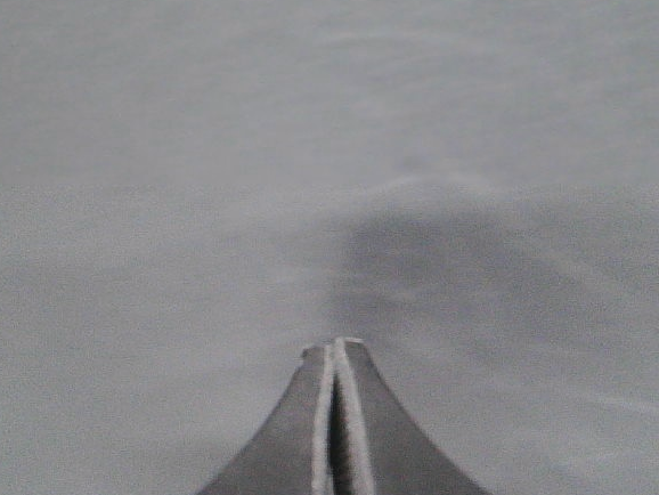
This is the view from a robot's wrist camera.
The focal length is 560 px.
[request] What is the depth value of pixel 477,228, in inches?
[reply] Its depth is about 6.7in.
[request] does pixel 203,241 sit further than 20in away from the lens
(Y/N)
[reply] N.
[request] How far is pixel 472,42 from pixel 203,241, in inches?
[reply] Roughly 4.3in in a straight line.
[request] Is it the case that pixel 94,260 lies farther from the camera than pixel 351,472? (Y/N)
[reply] Y.
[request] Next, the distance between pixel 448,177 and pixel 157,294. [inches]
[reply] Around 4.2in, point to point.
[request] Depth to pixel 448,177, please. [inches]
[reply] It's about 6.8in away.
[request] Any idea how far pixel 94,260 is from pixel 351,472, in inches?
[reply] Roughly 6.2in in a straight line.
